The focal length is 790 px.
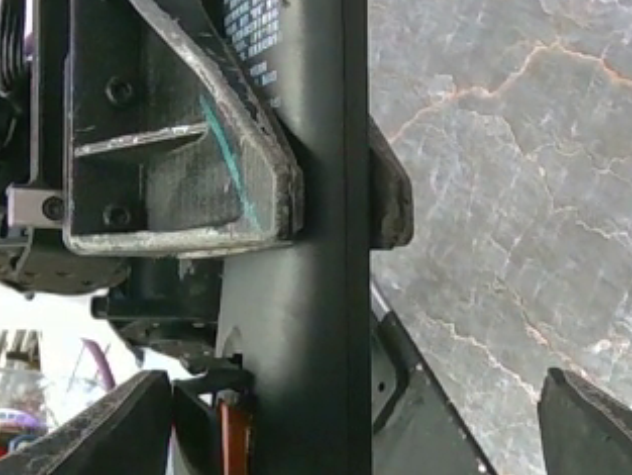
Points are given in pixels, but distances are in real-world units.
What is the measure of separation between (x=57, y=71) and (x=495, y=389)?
0.865 ft

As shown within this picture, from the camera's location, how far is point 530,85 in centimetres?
41.3

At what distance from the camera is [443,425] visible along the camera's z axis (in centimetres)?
41.2

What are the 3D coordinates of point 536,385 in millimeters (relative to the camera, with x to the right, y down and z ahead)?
(104, 70, 364)

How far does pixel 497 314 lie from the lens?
39.7 centimetres

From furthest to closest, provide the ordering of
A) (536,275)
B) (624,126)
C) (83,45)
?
1. (536,275)
2. (624,126)
3. (83,45)

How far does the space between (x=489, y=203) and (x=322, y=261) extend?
0.979ft

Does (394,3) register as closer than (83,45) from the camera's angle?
No

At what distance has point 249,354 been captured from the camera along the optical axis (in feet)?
0.498

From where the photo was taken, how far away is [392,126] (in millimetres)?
516

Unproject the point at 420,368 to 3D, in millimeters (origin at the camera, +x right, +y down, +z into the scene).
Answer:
(59, 74, 438)

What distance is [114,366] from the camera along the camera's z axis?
48.3 cm

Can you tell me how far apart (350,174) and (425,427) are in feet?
1.016

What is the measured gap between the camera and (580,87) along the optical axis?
0.383m

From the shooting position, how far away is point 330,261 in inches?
5.45

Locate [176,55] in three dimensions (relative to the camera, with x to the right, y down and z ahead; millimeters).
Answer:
(-29, -38, 172)

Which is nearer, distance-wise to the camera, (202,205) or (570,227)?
(202,205)

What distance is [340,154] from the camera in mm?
139

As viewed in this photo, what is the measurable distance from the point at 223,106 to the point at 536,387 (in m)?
0.267

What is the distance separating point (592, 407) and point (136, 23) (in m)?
0.135

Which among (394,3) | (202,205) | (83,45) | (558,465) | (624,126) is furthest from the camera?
(394,3)

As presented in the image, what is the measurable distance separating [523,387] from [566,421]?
25.6 cm

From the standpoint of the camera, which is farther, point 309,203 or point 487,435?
point 487,435
